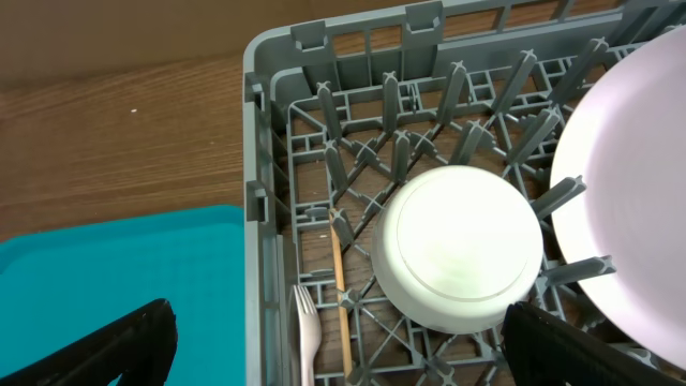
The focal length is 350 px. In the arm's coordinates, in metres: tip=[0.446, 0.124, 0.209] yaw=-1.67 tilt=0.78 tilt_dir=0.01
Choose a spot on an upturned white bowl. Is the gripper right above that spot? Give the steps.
Upturned white bowl: pixel (463, 249)
Spot straight below the gripper: (368, 318)
Offset right in the picture ≈ 0.062 m
Offset up in the picture ≈ 0.040 m
Picture right, in the arm's axes = (cos(yaw), sin(yaw)) = (cos(-1.67), sin(-1.67)) = (-0.099, -0.995)
Picture up, in the arm's axes = (-sin(yaw), cos(yaw)) = (0.995, -0.099)
Move = offset right × picture right + offset up × picture up = 0.062 × (-0.099, -0.995) + 0.040 × (0.995, -0.099) = (0.034, -0.066) m
New position = tip + move = (0.446, 0.124) + (0.034, -0.066) = (0.480, 0.058) m
Distance to move = √(0.034² + (-0.066)²) = 0.074 m
Lined up (within 0.02 m)? 0.074 ≥ 0.02, so no
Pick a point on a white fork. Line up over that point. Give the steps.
White fork: pixel (308, 332)
Spot straight below the gripper: (368, 318)
Offset right in the picture ≈ -0.044 m
Offset up in the picture ≈ -0.010 m
Picture right, in the arm's axes = (cos(yaw), sin(yaw)) = (cos(-1.67), sin(-1.67)) = (-0.099, -0.995)
Picture up, in the arm's axes = (-sin(yaw), cos(yaw)) = (0.995, -0.099)
Move = offset right × picture right + offset up × picture up = -0.044 × (-0.099, -0.995) + (-0.010) × (0.995, -0.099) = (-0.006, 0.045) m
New position = tip + move = (0.446, 0.124) + (-0.006, 0.045) = (0.440, 0.169) m
Distance to move = √((-0.006)² + 0.045²) = 0.045 m
Lined up before the move (within 0.02 m)? 0.045 ≥ 0.02, so no
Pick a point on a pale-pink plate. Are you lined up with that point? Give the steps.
Pale-pink plate: pixel (632, 204)
Spot straight below the gripper: (368, 318)
Offset right in the picture ≈ 0.185 m
Offset up in the picture ≈ 0.074 m
Picture right, in the arm's axes = (cos(yaw), sin(yaw)) = (cos(-1.67), sin(-1.67)) = (-0.099, -0.995)
Picture up, in the arm's axes = (-sin(yaw), cos(yaw)) = (0.995, -0.099)
Move = offset right × picture right + offset up × picture up = 0.185 × (-0.099, -0.995) + 0.074 × (0.995, -0.099) = (0.055, -0.191) m
New position = tip + move = (0.446, 0.124) + (0.055, -0.191) = (0.501, -0.067) m
Distance to move = √(0.055² + (-0.191)²) = 0.199 m
Lined up (within 0.02 m)? 0.199 ≥ 0.02, so no
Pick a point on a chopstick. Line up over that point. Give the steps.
Chopstick: pixel (341, 284)
Spot straight below the gripper: (368, 318)
Offset right in the picture ≈ -0.022 m
Offset up in the picture ≈ 0.027 m
Picture right, in the arm's axes = (cos(yaw), sin(yaw)) = (cos(-1.67), sin(-1.67)) = (-0.099, -0.995)
Picture up, in the arm's axes = (-sin(yaw), cos(yaw)) = (0.995, -0.099)
Move = offset right × picture right + offset up × picture up = -0.022 × (-0.099, -0.995) + 0.027 × (0.995, -0.099) = (0.029, 0.019) m
New position = tip + move = (0.446, 0.124) + (0.029, 0.019) = (0.475, 0.143) m
Distance to move = √(0.029² + 0.019²) = 0.035 m
Lined up before the move (within 0.02 m)? 0.035 ≥ 0.02, so no
